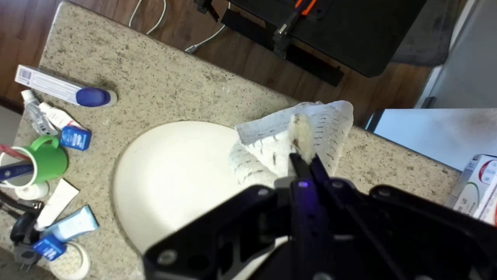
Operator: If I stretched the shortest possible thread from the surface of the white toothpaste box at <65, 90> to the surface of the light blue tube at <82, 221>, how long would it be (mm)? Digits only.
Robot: 216
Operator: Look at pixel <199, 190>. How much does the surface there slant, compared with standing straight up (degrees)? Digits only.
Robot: 88
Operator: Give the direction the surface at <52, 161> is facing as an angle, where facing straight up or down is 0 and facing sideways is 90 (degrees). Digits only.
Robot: 89
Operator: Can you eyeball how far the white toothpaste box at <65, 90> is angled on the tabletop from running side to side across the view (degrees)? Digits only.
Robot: 20
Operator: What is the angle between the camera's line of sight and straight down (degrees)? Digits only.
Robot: 10
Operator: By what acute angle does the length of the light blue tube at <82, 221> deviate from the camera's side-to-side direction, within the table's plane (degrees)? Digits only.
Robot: 30
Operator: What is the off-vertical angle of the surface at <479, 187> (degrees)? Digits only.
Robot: 6
